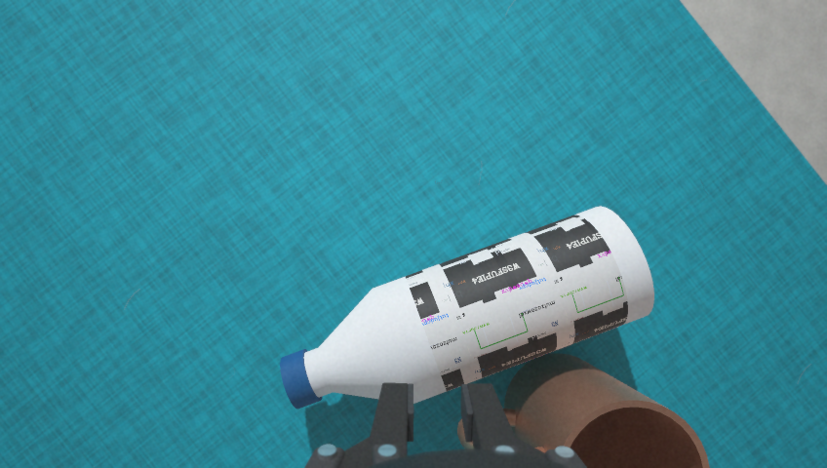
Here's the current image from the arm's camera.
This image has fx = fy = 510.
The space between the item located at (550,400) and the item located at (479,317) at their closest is 11 millimetres.
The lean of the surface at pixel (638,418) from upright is 0°.
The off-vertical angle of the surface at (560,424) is 0°.
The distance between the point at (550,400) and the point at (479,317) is 56 millimetres.
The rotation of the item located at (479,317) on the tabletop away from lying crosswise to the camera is 20°.
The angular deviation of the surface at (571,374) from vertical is 0°.
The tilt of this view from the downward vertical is 3°.
